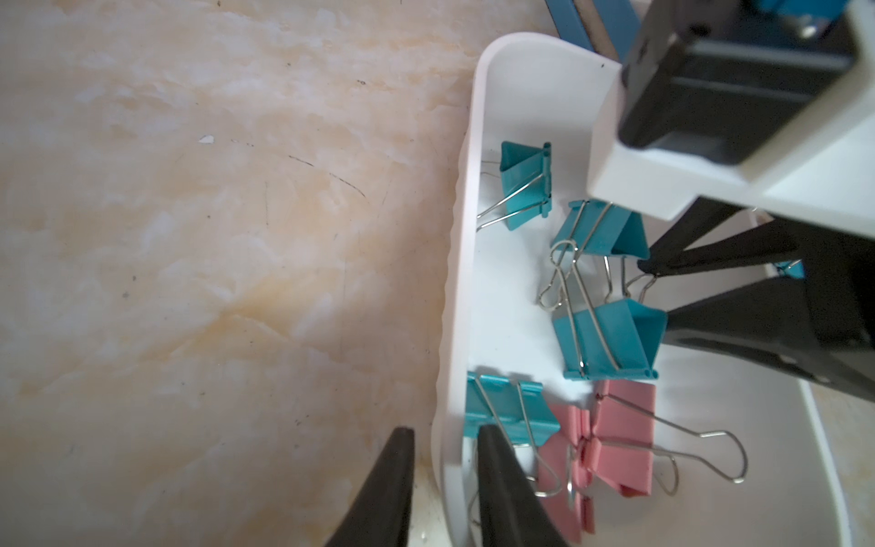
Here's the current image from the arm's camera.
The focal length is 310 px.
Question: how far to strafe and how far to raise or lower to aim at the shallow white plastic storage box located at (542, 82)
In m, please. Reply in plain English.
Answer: Slide 0.063m right and 0.099m up.

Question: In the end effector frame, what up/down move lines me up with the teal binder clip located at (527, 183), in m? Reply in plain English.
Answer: Just 0.053m up.

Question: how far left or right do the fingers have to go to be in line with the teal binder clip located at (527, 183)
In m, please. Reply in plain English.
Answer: It comes to 0.047m right.

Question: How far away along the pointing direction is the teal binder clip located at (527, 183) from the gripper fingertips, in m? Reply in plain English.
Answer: 0.103m ahead.

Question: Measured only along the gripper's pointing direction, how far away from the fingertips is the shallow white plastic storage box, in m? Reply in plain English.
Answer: Looks like 0.154m.

